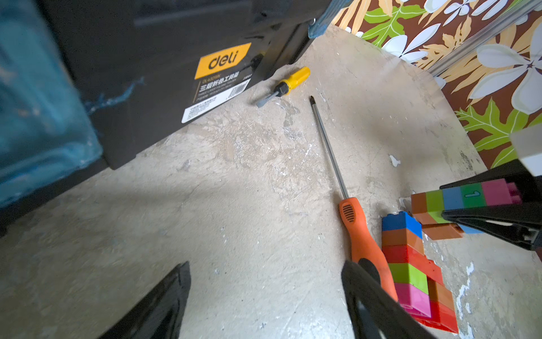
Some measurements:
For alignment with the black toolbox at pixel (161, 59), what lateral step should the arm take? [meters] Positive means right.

-0.044

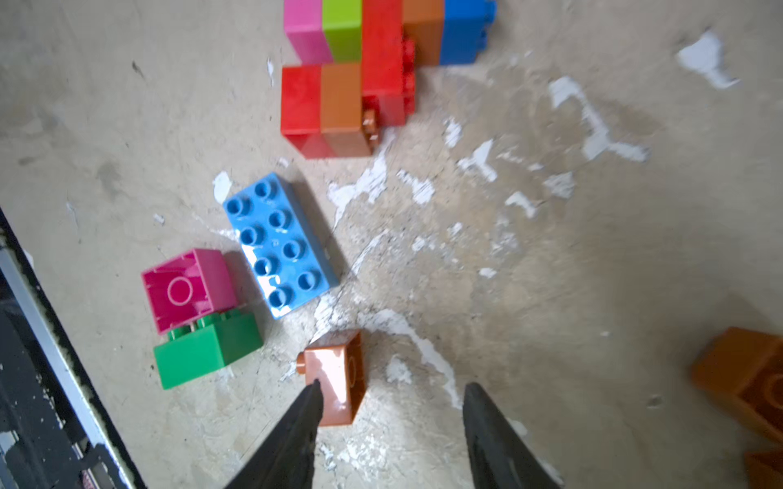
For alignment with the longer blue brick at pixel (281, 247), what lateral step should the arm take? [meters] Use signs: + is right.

-0.056

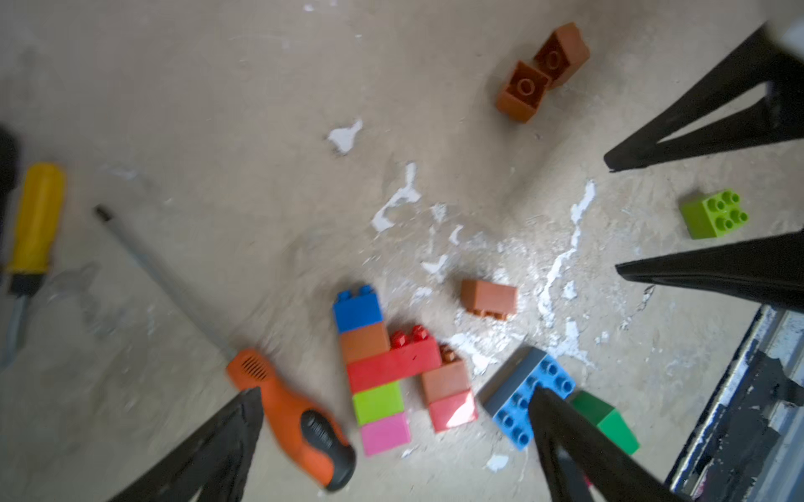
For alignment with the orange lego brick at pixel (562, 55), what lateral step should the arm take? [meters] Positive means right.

0.135

